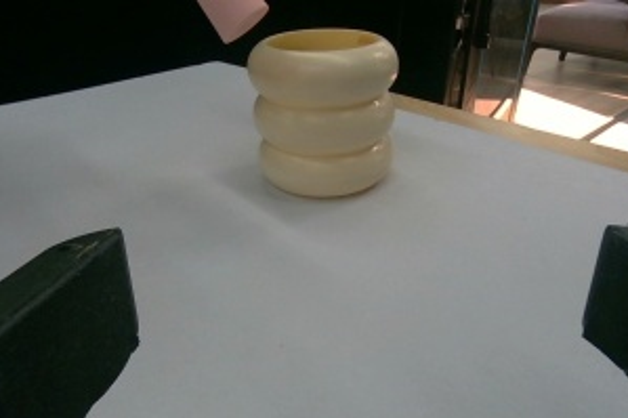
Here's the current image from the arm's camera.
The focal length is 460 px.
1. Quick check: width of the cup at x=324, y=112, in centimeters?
About 9.6 centimeters.
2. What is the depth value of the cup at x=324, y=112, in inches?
About 11.6 inches.
